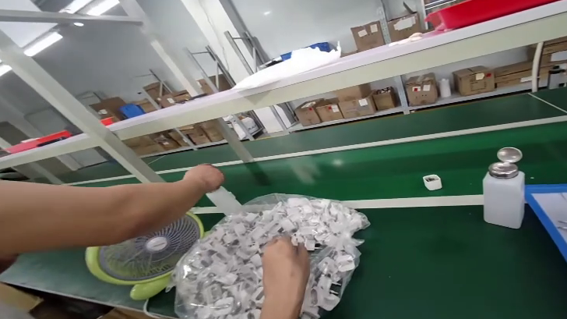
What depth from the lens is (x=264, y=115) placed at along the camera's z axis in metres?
4.50

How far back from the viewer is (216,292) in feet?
1.67

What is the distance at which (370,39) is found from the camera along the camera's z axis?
8.297 feet

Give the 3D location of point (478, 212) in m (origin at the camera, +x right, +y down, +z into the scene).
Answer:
(0.411, 0.151, 0.452)

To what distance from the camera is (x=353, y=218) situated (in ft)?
1.81

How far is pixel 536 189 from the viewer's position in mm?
422

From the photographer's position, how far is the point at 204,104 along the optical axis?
64.9cm

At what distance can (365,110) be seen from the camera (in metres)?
3.24

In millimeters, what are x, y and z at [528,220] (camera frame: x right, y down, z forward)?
(457, 154, 381)

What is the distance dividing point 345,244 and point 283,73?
1.600 feet

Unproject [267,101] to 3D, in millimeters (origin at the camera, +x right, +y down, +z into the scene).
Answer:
(-31, -169, 550)

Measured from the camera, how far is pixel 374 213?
1.832 feet

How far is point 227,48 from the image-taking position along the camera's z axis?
3.52m

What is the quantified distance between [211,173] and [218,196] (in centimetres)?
14.9
